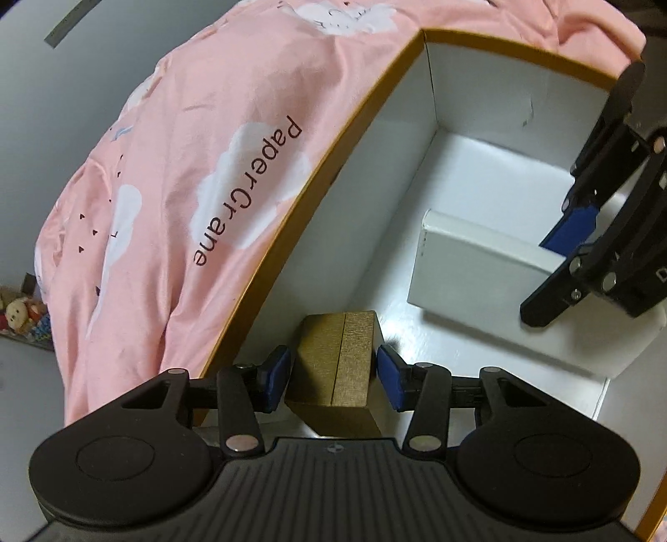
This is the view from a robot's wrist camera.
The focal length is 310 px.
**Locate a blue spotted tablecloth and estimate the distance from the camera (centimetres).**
I don't see a blue spotted tablecloth.

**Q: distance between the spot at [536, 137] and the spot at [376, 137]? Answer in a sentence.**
The distance separating the spot at [536, 137] and the spot at [376, 137] is roughly 15.0 cm.

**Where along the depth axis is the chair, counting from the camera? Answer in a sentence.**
I don't see the chair anywhere in the frame.

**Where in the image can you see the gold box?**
[335, 358]

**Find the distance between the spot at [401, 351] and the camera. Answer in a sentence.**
The spot at [401, 351] is at a depth of 21.5 cm.

